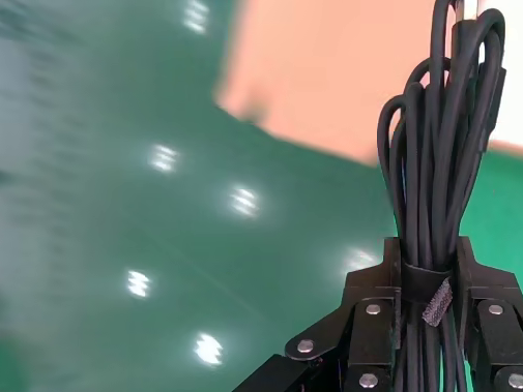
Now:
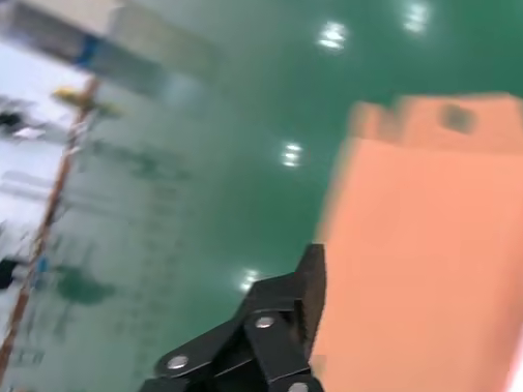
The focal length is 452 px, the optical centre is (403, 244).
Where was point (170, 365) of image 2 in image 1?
on the gripper
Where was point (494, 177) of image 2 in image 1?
out of view
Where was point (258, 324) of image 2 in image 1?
on the gripper
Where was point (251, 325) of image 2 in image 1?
on the gripper
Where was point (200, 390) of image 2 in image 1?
on the gripper
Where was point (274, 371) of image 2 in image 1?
on the gripper
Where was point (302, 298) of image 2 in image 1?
on the gripper
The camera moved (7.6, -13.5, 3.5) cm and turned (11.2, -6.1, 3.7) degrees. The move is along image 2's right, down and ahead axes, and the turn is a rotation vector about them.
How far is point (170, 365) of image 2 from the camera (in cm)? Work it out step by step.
In image 1: it moves with the camera, so can't triangulate
Estimated depth ≈ 10.1 cm
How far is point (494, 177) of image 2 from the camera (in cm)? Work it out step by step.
In image 1: out of view, so can't triangulate
Estimated depth ≈ 31.2 cm
